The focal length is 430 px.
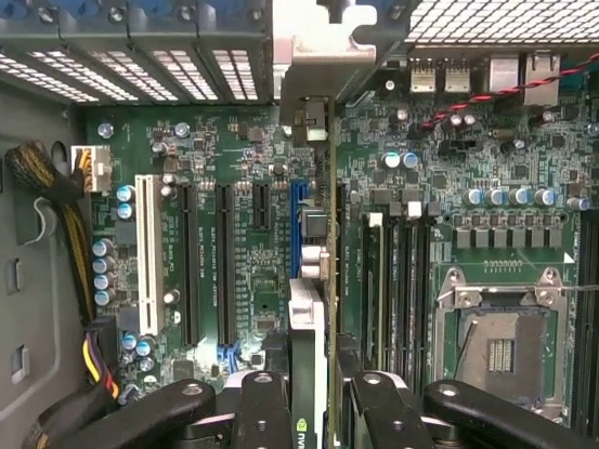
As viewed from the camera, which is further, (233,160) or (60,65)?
(233,160)

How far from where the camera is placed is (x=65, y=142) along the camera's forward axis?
0.219 metres

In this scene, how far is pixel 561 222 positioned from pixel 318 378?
0.189m

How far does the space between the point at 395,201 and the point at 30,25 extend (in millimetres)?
185

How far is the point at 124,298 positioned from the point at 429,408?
19.0cm

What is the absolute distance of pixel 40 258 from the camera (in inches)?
7.75

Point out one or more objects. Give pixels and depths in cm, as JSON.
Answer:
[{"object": "gpu", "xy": [307, 326], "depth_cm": 13.5}, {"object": "motherboard", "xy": [209, 147], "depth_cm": 23.4}]

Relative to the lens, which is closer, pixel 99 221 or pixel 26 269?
pixel 26 269

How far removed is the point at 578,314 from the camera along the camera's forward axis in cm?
25.0

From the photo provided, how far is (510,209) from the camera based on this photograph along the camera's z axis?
0.802 feet

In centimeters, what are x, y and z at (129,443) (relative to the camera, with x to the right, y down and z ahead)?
(-3.2, 4.2, 8.0)

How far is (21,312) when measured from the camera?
0.182 metres

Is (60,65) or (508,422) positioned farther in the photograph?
(60,65)

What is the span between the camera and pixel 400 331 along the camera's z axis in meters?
0.245

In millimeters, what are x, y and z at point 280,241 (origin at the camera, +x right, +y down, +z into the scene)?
(-11, 10, 240)

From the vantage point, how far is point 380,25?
0.126 metres

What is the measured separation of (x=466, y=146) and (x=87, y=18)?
186mm

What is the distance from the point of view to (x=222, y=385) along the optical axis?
244 mm
